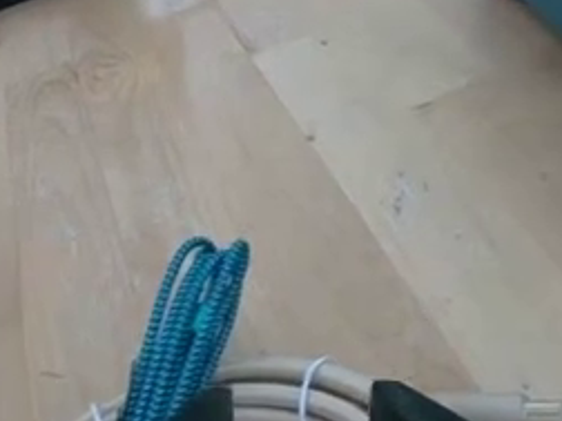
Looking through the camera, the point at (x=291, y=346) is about ten inches away.
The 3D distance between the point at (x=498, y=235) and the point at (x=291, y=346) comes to three inches.
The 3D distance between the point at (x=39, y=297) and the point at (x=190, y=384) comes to four inches.
